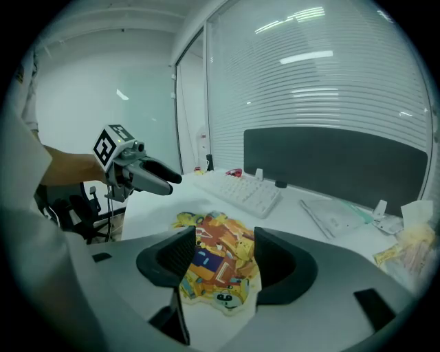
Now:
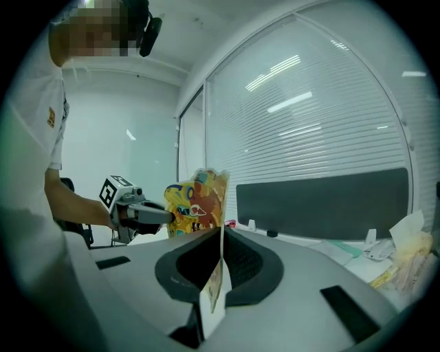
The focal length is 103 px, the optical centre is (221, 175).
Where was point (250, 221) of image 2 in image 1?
[258, 170]
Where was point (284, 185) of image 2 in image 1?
[300, 132]
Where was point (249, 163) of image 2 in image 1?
[259, 107]
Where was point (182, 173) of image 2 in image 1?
[181, 125]
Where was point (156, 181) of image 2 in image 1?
[155, 138]
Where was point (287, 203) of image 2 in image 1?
[300, 153]
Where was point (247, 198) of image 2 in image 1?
[255, 145]
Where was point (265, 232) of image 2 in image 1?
[273, 182]
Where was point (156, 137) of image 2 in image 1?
[150, 90]
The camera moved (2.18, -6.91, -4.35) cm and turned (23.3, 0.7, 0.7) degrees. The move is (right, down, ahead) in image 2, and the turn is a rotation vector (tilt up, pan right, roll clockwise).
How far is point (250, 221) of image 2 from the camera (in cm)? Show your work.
Same point in image 1: (258, 170)
Lens distortion: small
Corrected for the turn = (258, 170) rotated by (-23.3, -0.7, -0.7) degrees = (259, 213)
Parallax in x = 259 - 250 = 9 px, too small to triangulate
Depth by eye ~ 52.8 cm
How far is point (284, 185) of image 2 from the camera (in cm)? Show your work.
Same point in image 1: (300, 132)
Lens distortion: too large to triangulate
Depth by eye ~ 40.5 cm
